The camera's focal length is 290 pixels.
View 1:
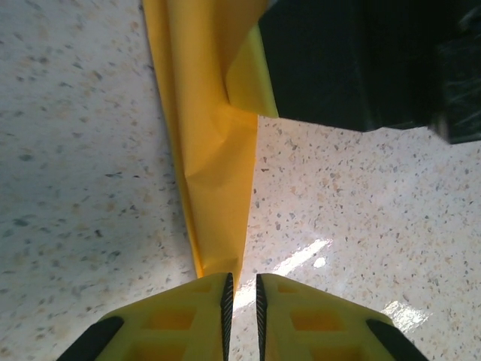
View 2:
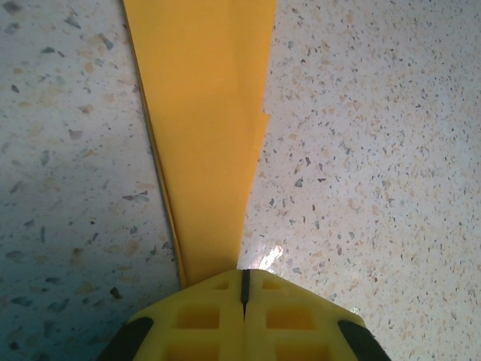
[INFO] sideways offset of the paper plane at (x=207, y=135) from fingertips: Left 12 millimeters
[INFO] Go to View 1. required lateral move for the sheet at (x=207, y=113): Left
